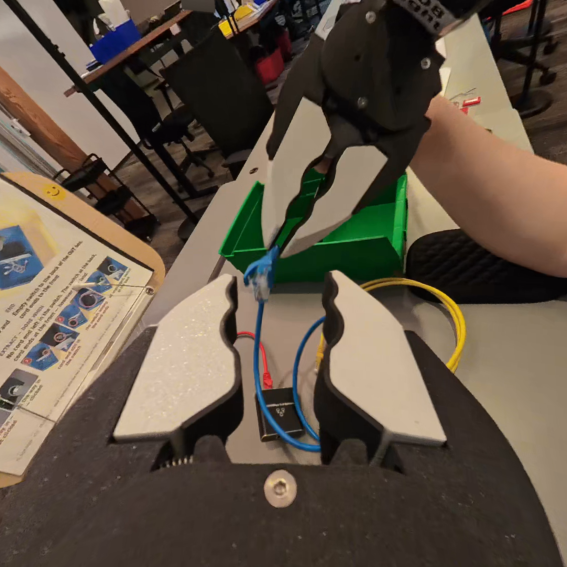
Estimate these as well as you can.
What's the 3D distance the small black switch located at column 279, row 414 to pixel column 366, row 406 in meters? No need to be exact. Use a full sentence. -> Going straight from the small black switch located at column 279, row 414 to pixel column 366, row 406 covers 0.30 meters.
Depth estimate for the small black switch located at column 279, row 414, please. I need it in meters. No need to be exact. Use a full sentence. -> Looking through the camera, the small black switch located at column 279, row 414 is about 0.34 meters away.
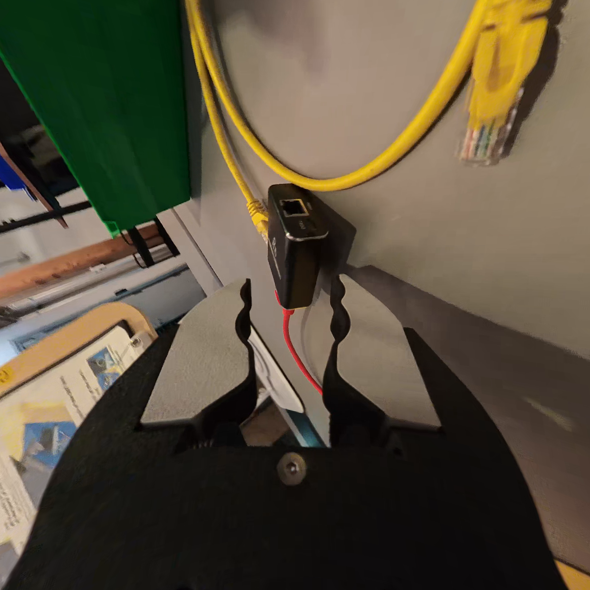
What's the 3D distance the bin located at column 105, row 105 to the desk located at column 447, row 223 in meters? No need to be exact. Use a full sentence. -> Going straight from the bin located at column 105, row 105 to the desk located at column 447, row 223 covers 0.23 meters.
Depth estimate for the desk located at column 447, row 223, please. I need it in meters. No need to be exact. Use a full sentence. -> Looking through the camera, the desk located at column 447, row 223 is about 0.10 meters away.
